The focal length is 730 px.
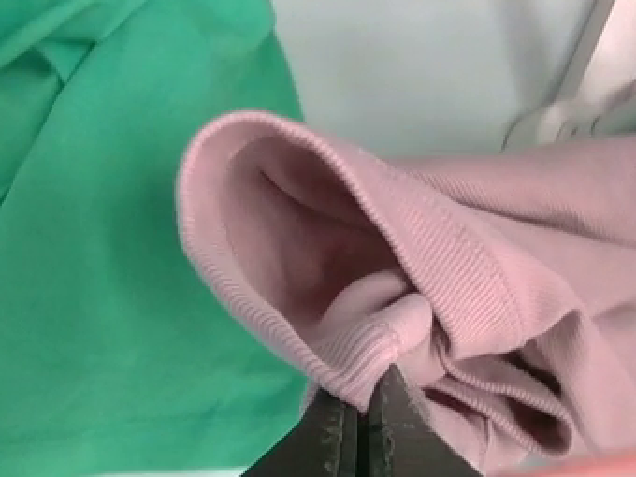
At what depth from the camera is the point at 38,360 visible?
0.236 m

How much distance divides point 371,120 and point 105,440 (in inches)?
6.86

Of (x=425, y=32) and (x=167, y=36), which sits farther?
(x=425, y=32)

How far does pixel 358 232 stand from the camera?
0.190 meters

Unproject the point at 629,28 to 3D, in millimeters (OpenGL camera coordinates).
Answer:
(161, 108, -374)

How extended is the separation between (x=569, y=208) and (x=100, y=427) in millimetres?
181

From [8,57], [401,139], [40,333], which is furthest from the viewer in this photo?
[401,139]

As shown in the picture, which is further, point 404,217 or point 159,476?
point 159,476

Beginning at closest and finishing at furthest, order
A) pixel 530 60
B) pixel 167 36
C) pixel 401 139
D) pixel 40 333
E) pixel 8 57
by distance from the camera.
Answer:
pixel 8 57
pixel 40 333
pixel 167 36
pixel 401 139
pixel 530 60

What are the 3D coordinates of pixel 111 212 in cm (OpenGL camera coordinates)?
(-6.5, 0.8, -23.8)

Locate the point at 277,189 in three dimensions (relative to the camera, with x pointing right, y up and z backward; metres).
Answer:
(-0.010, 0.012, -0.185)

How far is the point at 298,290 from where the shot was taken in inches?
7.21

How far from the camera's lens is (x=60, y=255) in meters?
0.232

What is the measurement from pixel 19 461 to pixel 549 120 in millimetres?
258

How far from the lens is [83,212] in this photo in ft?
0.764

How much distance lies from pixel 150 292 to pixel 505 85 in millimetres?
209

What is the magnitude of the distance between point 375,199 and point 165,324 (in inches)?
4.55

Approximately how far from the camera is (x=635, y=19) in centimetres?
37.7

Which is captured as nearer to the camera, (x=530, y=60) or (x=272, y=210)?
(x=272, y=210)

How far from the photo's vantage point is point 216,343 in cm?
26.6

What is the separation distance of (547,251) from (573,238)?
0.058 feet

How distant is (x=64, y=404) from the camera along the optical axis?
0.243 metres

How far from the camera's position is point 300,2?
330 millimetres
